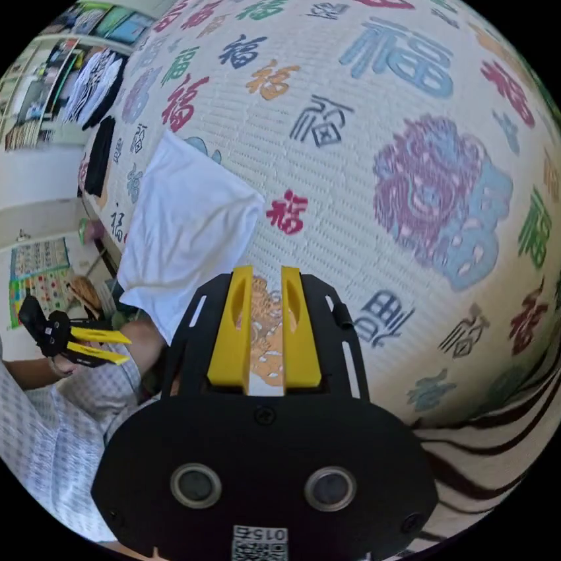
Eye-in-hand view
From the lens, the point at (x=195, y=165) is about 9.1 in away.
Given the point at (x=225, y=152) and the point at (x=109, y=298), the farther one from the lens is the point at (x=109, y=298).
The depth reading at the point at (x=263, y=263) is 9.5 in.
